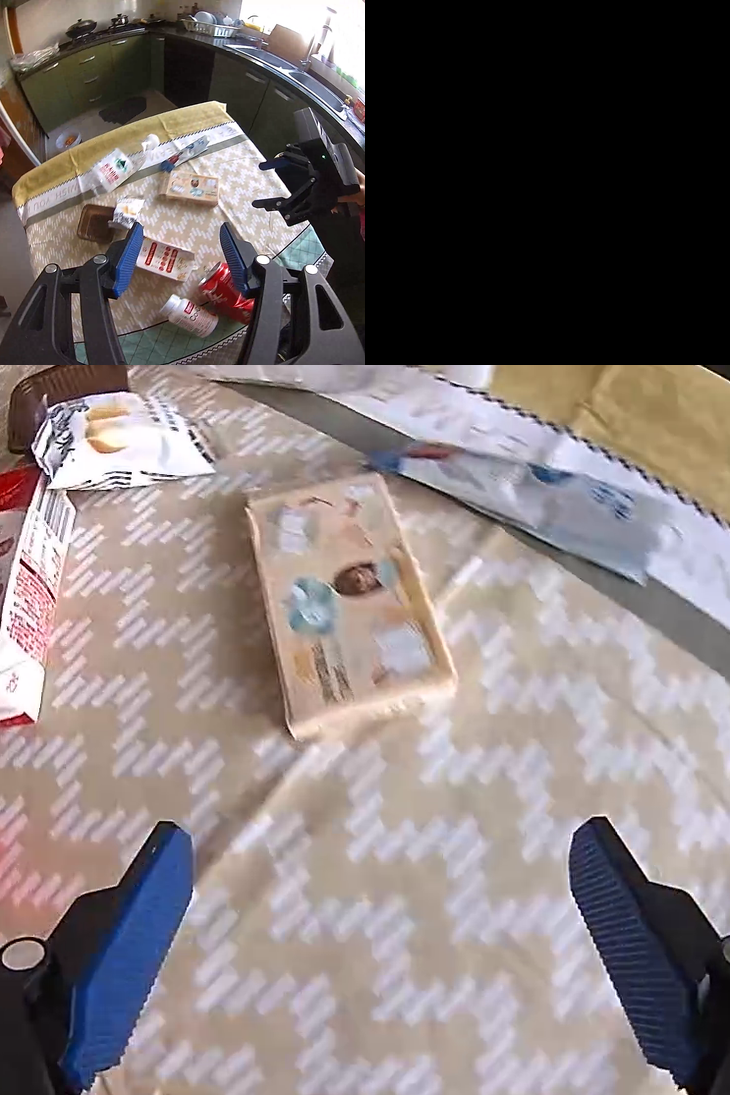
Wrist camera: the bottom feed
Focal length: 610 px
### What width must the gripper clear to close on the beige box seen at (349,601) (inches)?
2.2

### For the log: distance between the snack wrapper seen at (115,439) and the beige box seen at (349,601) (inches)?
5.1

